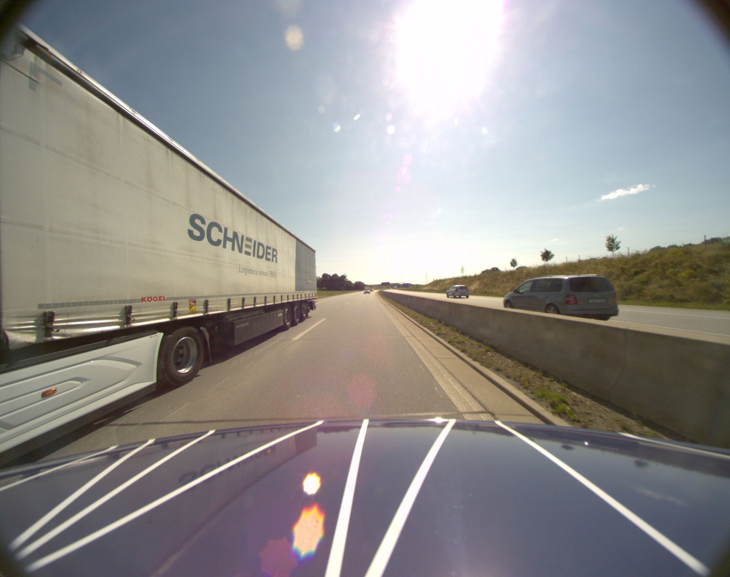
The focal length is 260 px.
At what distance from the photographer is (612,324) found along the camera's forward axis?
649 cm

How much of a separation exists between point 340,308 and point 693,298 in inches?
752

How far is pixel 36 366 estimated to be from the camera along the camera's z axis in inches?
114

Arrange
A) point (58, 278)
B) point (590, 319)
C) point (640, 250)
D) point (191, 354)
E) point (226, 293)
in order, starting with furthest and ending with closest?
1. point (640, 250)
2. point (590, 319)
3. point (226, 293)
4. point (191, 354)
5. point (58, 278)

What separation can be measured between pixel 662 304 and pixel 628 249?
79.7ft

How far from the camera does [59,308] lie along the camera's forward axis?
2584mm

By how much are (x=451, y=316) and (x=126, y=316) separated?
336 inches

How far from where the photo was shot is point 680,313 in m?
5.14

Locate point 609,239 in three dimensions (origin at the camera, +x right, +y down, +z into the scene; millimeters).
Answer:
(28623, -6117, 30256)

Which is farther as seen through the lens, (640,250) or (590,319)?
(640,250)

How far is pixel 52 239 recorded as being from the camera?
2.55m

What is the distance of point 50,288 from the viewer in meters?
2.52

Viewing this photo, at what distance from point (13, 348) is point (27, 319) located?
27cm

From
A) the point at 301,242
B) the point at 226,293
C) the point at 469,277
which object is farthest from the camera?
the point at 469,277

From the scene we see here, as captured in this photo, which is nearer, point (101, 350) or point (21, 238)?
point (21, 238)

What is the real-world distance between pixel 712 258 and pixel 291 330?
25.9m

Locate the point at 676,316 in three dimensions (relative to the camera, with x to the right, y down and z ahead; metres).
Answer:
(6.29, 0.50, 5.19)

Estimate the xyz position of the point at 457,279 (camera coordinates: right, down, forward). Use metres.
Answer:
(22.84, -3.01, 64.05)

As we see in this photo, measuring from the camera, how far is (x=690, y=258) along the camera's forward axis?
17.4m

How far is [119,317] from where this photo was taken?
3205 mm

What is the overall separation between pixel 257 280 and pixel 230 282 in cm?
147

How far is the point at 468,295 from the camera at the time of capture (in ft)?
83.6
